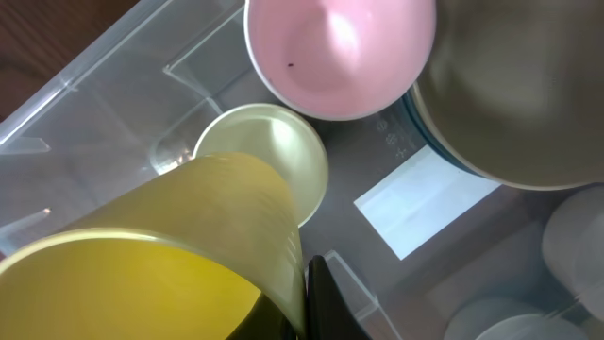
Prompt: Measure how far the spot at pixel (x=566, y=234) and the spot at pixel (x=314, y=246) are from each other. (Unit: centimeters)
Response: 22.4 centimeters

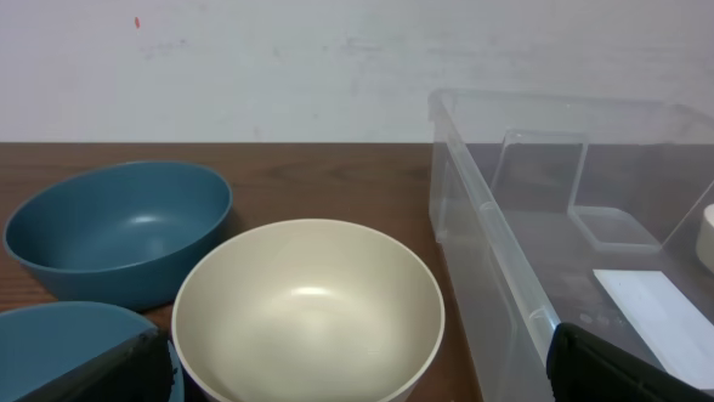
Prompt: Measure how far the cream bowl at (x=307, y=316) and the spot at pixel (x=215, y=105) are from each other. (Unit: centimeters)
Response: 38.8 centimeters

